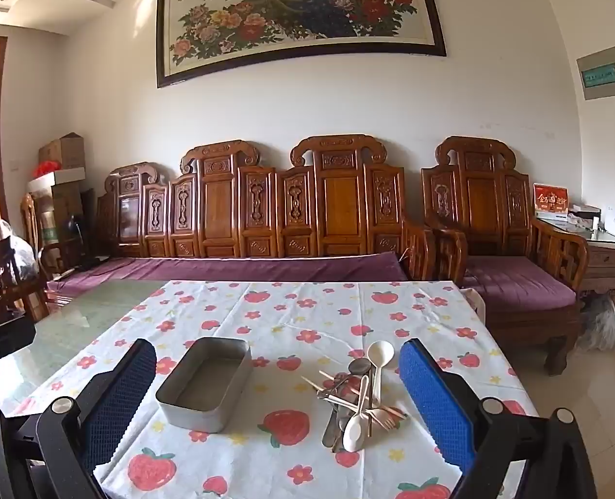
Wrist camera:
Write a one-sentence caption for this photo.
A gripper reaches over a strawberry-patterned tablecloth holding a metal tin and a pile of utensils, with carved wooden seating behind.
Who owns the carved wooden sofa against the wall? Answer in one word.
Unknown
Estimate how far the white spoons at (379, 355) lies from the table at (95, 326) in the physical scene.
~78.6 cm
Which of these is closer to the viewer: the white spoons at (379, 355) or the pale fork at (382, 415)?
The pale fork is closer to the camera.
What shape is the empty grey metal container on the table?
Rectangular with rounded corners
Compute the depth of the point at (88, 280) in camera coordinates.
Close to 136.3 cm.
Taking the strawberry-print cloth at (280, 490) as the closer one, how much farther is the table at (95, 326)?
Something like 40.9 cm.
